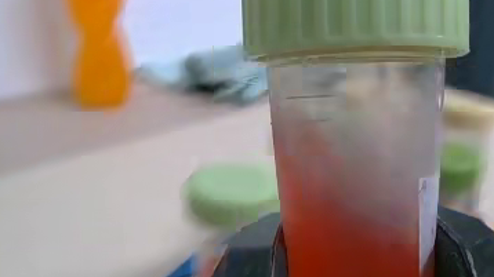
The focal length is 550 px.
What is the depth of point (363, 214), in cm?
7.7
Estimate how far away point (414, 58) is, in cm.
7.6
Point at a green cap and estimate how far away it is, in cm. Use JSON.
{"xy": [355, 2], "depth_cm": 7.0}
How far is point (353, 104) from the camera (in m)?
0.075
